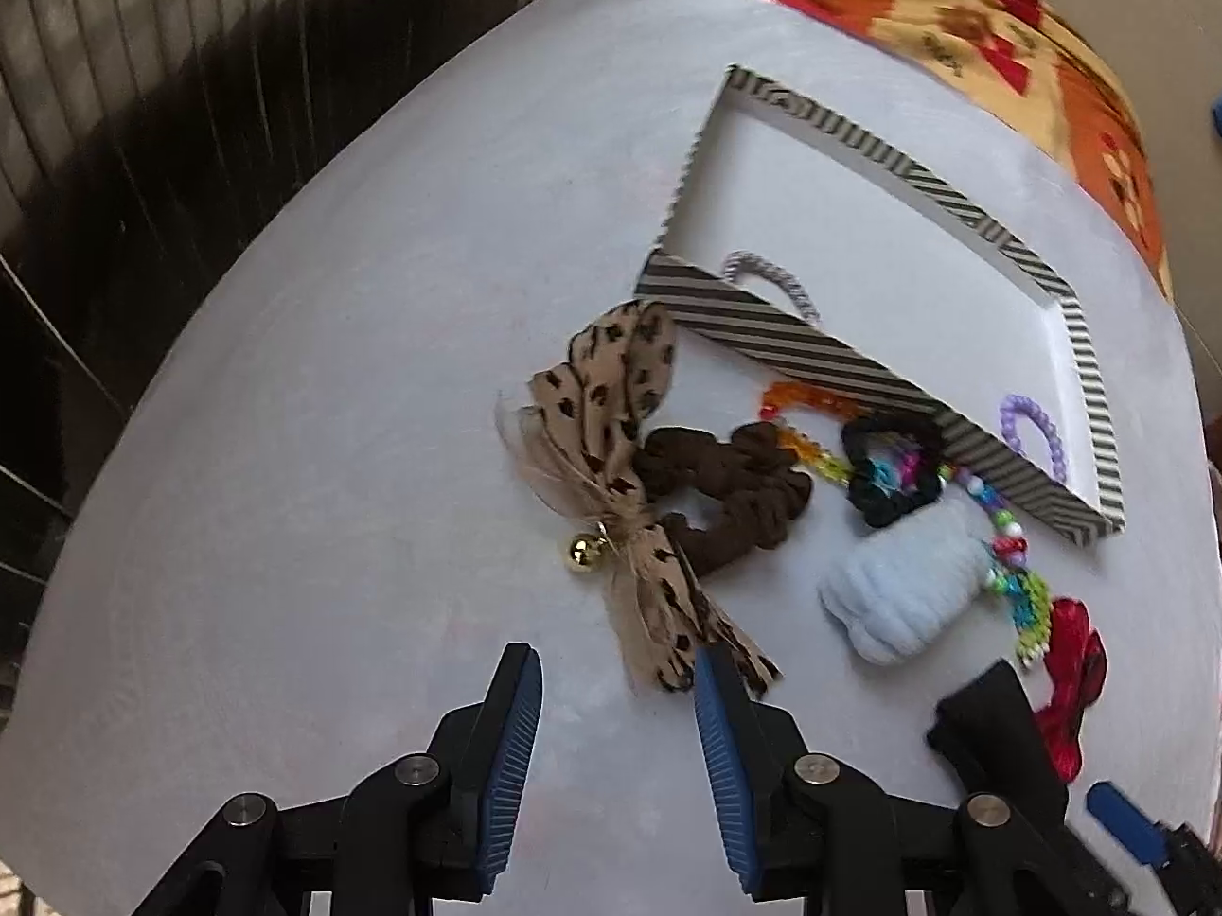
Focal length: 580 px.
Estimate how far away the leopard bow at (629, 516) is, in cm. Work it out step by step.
Actual size ≈ 12.4 cm
Edge pixels: (575, 336), (681, 689)
Size in the image = √((681 − 575)² + (689 − 336)²) = 369 px
Distance from the camera = focal length × actual size ÷ size in the image = 580 × 12.4 ÷ 369 = 19.5 cm
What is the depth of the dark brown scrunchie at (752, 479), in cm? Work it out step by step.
Actual size ≈ 4.5 cm
Edge pixels: (702, 432), (757, 546)
Size in the image = √((757 − 702)² + (546 − 432)²) = 127 px
Distance from the camera = focal length × actual size ÷ size in the image = 580 × 4.5 ÷ 127 = 20.6 cm
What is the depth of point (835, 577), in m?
0.21
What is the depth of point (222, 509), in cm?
17.2
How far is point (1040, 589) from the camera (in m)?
0.24
